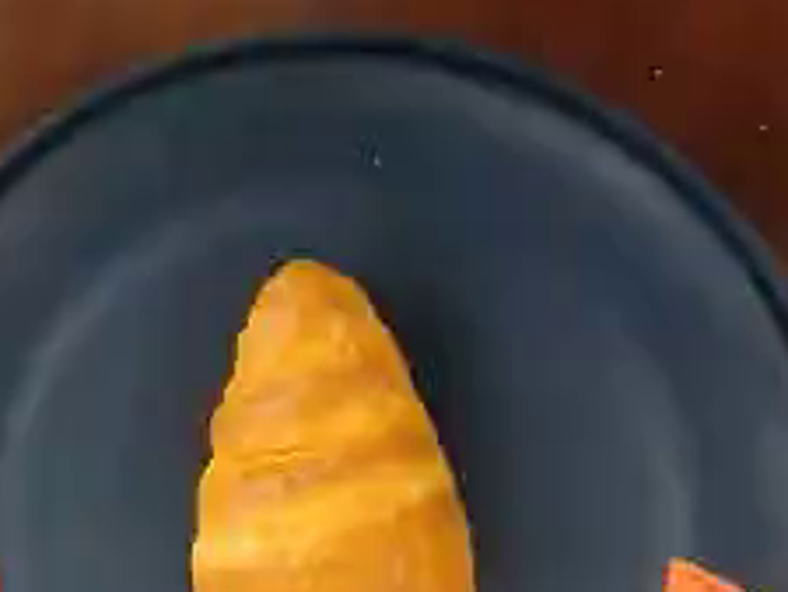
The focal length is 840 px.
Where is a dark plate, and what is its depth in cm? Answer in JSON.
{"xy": [614, 394], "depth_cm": 21.0}
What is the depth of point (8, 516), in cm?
23.2
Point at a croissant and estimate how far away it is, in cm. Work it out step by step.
Position in the image: (341, 548)
Endpoints: (194, 544), (471, 544)
Size in the image = 471 - 194 = 277 px
Real size ≈ 6.4 cm
Distance = focal length × real size / size in the image = 840 × 6.4 / 277 = 19.4 cm
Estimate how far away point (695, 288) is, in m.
0.20
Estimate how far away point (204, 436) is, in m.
0.23
